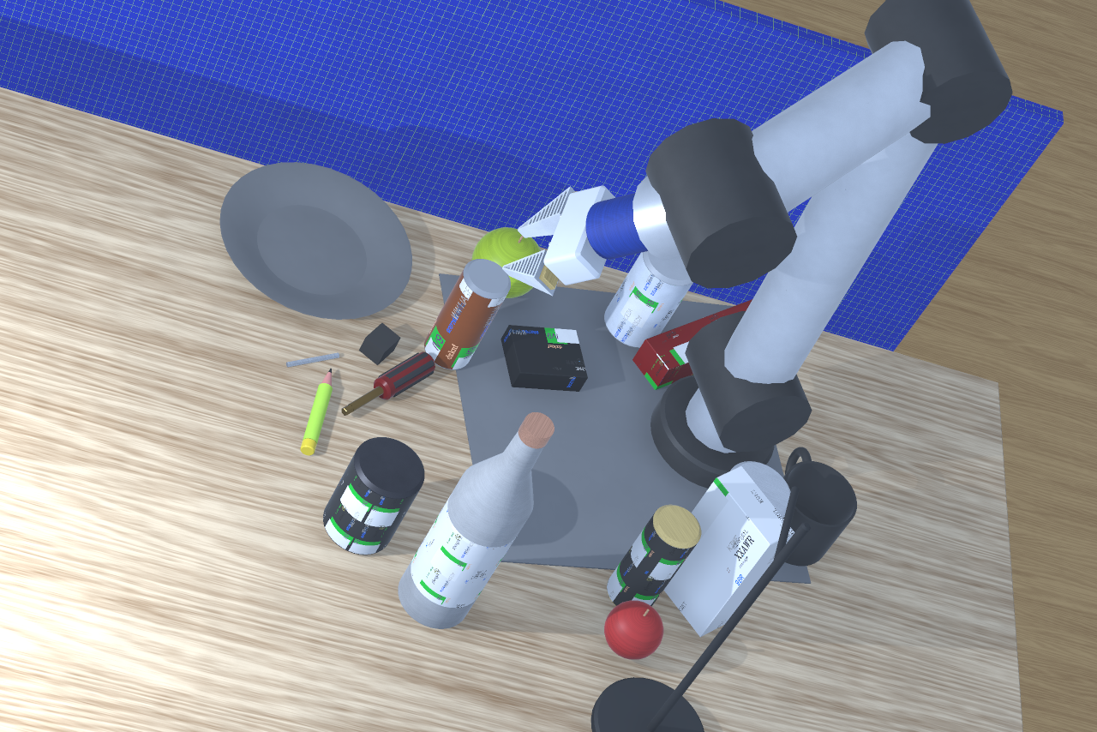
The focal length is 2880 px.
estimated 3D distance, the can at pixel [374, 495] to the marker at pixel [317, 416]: 0.6 ft
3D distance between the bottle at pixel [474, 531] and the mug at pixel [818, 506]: 1.8 ft
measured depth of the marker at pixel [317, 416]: 9.8 ft
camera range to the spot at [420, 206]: 11.9 ft
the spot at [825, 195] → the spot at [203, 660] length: 2.5 ft
